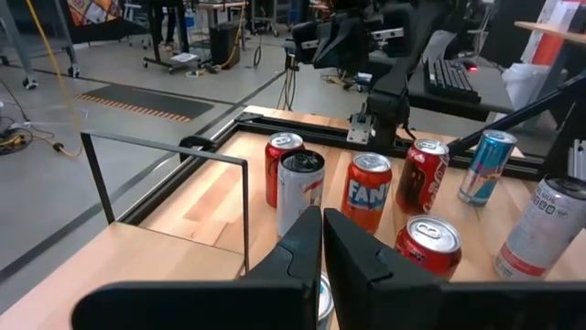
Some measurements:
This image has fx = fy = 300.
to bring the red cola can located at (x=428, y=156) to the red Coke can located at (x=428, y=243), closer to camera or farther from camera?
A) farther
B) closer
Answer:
B
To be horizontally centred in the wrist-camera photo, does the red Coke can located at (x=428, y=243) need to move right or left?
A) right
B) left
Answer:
B
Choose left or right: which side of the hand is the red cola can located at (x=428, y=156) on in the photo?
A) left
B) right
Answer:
B
